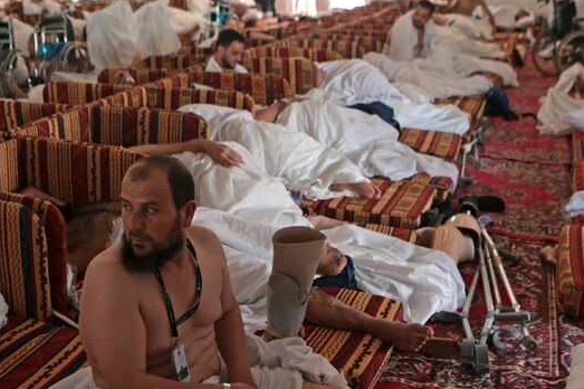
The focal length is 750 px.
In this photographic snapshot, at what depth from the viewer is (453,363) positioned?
8.42ft

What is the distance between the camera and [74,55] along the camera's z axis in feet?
23.3

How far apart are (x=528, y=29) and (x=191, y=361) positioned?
10.7 metres

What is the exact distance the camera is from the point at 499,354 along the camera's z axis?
2.65 meters

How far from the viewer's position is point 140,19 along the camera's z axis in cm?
716

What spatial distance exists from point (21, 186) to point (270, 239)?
105 cm

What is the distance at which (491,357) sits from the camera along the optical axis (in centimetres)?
263

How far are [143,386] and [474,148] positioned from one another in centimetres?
422

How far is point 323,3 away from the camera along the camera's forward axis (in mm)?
14111

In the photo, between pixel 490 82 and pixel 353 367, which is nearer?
pixel 353 367

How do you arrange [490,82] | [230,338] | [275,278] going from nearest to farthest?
[230,338] < [275,278] < [490,82]

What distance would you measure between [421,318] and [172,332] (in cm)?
133

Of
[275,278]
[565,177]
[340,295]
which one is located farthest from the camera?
[565,177]

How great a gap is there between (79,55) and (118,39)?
430 millimetres

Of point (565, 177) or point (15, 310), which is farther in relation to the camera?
point (565, 177)

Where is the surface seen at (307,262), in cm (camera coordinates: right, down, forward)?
(4, 19, 206)

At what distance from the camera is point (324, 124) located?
14.2ft

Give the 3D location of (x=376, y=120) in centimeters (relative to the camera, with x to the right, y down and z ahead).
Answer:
(51, -44, 454)

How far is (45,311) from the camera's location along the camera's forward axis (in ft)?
7.39

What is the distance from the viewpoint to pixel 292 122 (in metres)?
4.23

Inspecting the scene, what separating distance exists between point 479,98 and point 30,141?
4.30 metres

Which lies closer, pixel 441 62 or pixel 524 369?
pixel 524 369

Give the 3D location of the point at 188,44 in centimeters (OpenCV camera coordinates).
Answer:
(-121, -174, 867)
